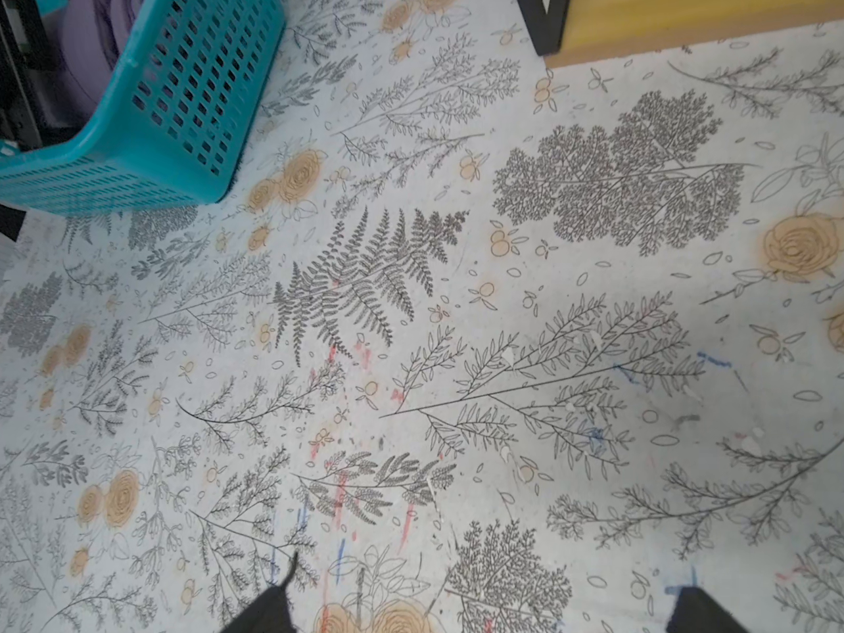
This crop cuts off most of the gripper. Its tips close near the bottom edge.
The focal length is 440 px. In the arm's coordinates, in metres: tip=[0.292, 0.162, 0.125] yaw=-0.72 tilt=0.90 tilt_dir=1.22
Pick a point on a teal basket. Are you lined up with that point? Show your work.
Teal basket: at (153, 154)
Where the gripper would land, going straight down: (590, 574)
Error right in the image ≈ -0.277 m
Error up in the image ≈ 0.249 m
Image right, in the arm's axes = (cos(yaw), sin(yaw)) = (cos(-0.72), sin(-0.72)) = (0.752, -0.659)
Image up, in the arm's axes = (-sin(yaw), cos(yaw)) = (0.659, 0.752)
Move = error right × image right + error up × image up = -0.277 × (0.752, -0.659) + 0.249 × (0.659, 0.752) = (-0.044, 0.370) m
Target = tip + move = (0.292, 0.162) + (-0.044, 0.370) = (0.248, 0.532) m
Distance to move = √((-0.044)² + 0.370²) = 0.373 m
Lined up (within 0.02 m)? 0.373 ≥ 0.02, so no
